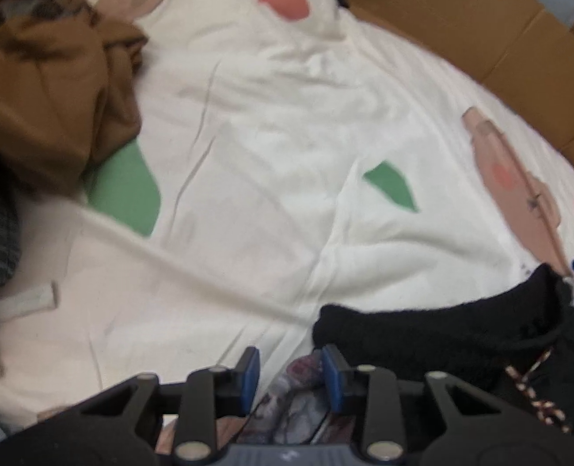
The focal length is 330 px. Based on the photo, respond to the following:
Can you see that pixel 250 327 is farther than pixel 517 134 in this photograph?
No

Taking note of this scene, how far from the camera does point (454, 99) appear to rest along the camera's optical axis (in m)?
0.364

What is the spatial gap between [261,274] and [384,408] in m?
0.137

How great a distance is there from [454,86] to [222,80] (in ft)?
1.051

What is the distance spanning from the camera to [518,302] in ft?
0.731

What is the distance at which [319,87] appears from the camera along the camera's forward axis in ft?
0.938

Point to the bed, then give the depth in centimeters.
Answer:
(284,152), 24.4 centimeters

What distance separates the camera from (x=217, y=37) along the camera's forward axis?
26.6 centimetres

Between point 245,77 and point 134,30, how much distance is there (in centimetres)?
10.8

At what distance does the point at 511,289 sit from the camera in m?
0.253

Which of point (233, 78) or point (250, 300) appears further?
point (233, 78)

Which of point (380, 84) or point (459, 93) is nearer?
point (380, 84)

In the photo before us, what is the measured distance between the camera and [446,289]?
0.234m

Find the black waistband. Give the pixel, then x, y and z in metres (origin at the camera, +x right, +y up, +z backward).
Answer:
(439, 333), at (0.093, -0.059, -0.177)

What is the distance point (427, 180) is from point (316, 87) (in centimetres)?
13.3

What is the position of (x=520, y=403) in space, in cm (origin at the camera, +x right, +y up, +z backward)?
(16.3, -11.0, -15.8)

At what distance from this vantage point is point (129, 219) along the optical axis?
181 millimetres

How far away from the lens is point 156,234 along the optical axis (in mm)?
184

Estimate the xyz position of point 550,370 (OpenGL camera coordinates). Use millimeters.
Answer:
(223, -106, -188)
